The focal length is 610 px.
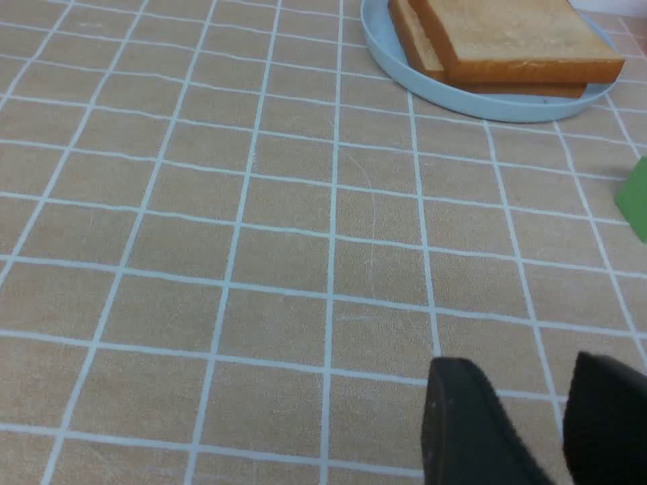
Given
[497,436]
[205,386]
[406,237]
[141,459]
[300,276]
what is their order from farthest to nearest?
[406,237] → [300,276] → [205,386] → [141,459] → [497,436]

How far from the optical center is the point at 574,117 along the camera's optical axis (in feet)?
1.370

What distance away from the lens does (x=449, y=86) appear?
389 millimetres

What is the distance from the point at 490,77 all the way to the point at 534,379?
21.6 centimetres

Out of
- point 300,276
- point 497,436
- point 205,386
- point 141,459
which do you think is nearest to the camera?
point 497,436

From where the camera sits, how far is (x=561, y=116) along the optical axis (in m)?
0.403

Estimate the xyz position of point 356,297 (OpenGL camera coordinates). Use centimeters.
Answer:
(1.5, -2.5, -28.0)

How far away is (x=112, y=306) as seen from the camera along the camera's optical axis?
0.254 meters

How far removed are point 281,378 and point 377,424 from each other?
4.1cm

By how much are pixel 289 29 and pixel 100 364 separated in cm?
29.9

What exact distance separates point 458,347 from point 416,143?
0.147m

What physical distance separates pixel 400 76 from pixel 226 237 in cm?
18.3

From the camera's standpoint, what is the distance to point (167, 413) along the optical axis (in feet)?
0.736

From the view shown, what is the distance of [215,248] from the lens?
0.286 m

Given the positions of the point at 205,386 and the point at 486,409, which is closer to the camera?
the point at 486,409

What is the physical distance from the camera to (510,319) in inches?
11.22

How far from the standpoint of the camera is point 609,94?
0.445 m

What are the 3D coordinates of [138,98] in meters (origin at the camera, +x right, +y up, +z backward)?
(-0.110, 0.086, -0.358)

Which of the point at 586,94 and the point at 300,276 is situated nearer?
the point at 300,276

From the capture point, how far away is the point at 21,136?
1.045ft

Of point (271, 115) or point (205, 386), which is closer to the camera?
point (205, 386)

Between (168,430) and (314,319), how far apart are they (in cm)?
7.8

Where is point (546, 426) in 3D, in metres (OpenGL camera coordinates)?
(0.089, -0.074, -0.249)
